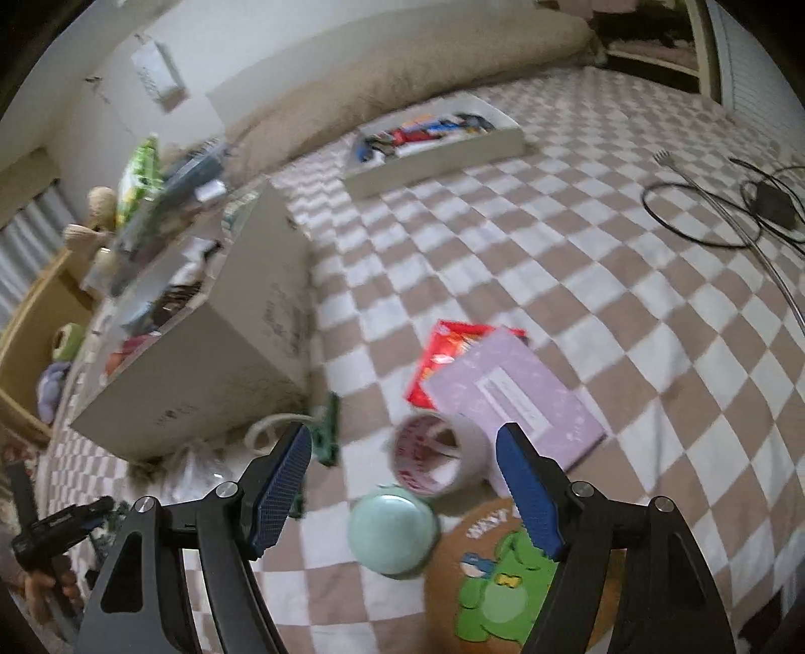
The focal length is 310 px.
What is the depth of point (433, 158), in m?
0.36
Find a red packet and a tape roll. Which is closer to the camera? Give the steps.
Red packet: pixel (448, 347), depth ≈ 20.2 cm
Tape roll: pixel (438, 453), depth ≈ 16.8 cm
Compare the depths: 16.8 < 20.2
Closer: tape roll
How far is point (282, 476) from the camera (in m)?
0.08
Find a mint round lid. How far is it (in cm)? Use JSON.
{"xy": [393, 534], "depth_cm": 13.6}
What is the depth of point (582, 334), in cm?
17.8
